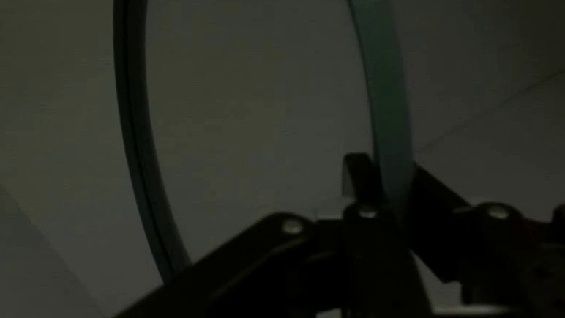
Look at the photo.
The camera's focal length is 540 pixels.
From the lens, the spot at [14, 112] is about 48.3 cm away.
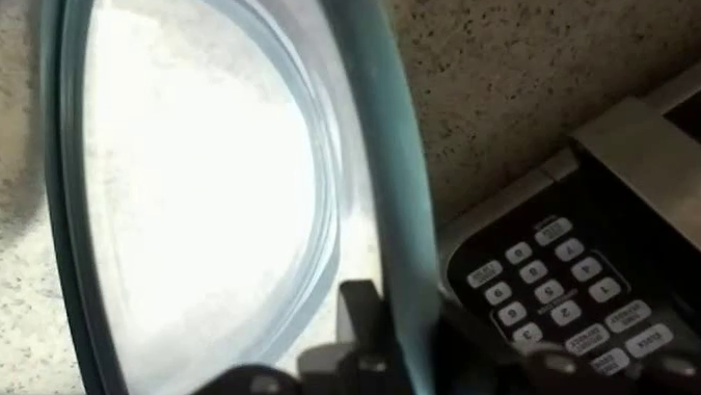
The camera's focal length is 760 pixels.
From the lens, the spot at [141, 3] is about 33.7 cm away.
